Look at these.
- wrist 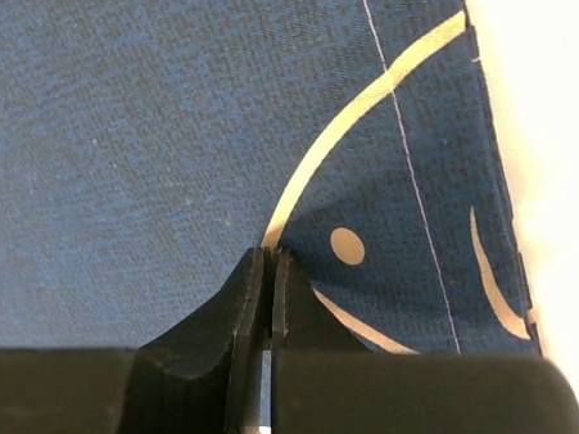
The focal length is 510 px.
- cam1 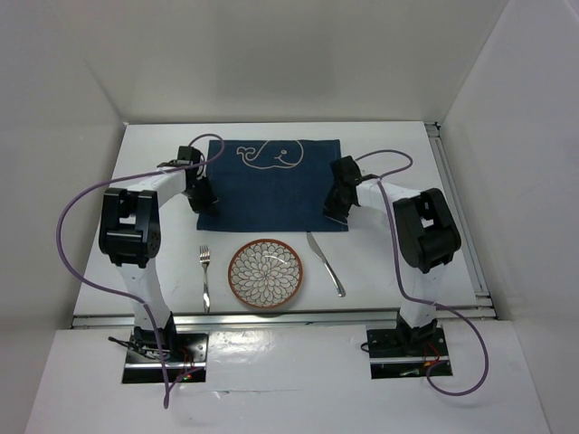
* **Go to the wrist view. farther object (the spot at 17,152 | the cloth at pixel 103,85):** the spot at 17,152
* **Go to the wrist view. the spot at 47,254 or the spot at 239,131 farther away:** the spot at 47,254
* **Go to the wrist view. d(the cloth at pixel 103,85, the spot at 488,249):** 112 millimeters
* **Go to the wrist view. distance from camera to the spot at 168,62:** 129 millimeters
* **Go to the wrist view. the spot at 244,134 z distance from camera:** 132 millimeters
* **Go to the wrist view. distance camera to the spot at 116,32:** 130 millimeters
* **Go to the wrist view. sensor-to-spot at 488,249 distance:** 122 millimeters
